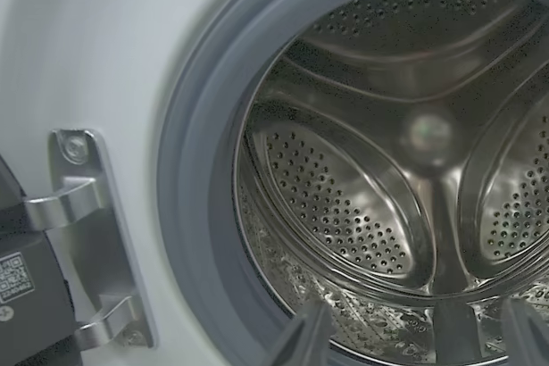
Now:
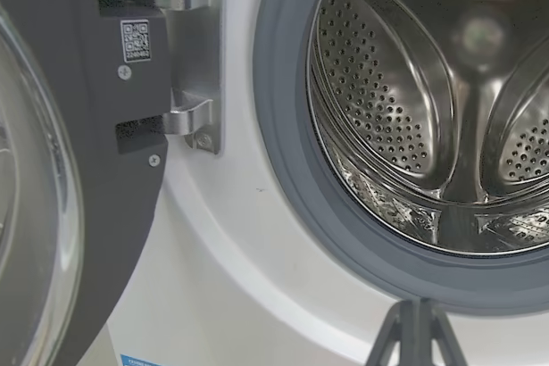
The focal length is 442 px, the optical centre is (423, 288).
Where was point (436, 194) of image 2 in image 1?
[425, 289]
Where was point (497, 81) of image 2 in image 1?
[456, 170]
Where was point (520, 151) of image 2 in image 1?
[499, 229]
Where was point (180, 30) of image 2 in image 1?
[81, 237]
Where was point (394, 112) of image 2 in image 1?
[361, 221]
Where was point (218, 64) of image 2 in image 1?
[127, 260]
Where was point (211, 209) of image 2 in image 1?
out of view
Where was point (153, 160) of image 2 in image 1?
out of view
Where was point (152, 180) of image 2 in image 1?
out of view
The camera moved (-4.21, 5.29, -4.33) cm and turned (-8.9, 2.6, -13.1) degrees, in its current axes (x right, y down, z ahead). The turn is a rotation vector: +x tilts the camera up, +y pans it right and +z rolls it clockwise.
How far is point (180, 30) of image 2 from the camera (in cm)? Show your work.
Match in image 1: (81, 237)
Lens distortion: too large to triangulate
Depth ≈ 28.4 cm
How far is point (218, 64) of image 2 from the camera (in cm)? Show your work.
Match in image 1: (127, 260)
Lens distortion: small
With the camera's turn undone = (127, 260) rotated by (8.9, -2.6, 13.1) degrees = (109, 114)
Parallax in x = 109 − 218 = -109 px
Pixels from centre = 109 − 423 = -314 px
Depth = (focal length × move right − pixels from centre × move ahead) ÷ parallax = (442 × (-4.21) − (-314) × (-4.33)) ÷ (-109) = (-1860.82 − 1359.62) ÷ (-109) = -3220.44 ÷ (-109) = 29.5 cm
